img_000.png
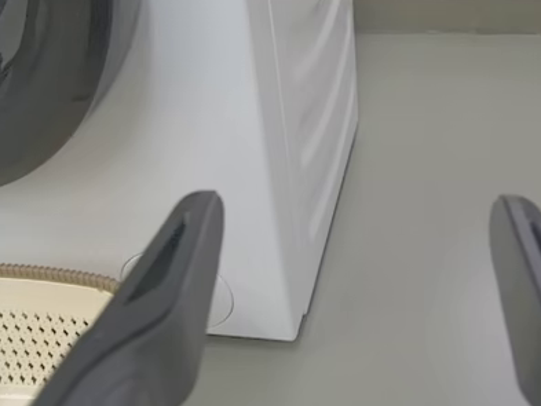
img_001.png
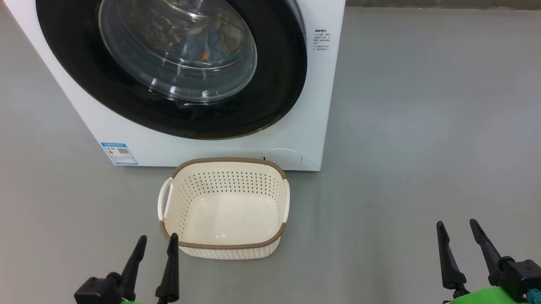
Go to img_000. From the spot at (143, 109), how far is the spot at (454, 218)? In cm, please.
about 43.0 cm

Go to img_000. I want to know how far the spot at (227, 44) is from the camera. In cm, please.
about 46.3 cm

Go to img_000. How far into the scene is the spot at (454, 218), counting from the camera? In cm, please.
about 79.8 cm

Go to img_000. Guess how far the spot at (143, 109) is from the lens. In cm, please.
about 51.6 cm

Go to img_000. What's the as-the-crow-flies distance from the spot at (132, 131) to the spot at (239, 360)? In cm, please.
about 25.6 cm

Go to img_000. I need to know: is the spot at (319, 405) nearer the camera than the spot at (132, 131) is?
no

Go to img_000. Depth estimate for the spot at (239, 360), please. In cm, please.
about 67.1 cm

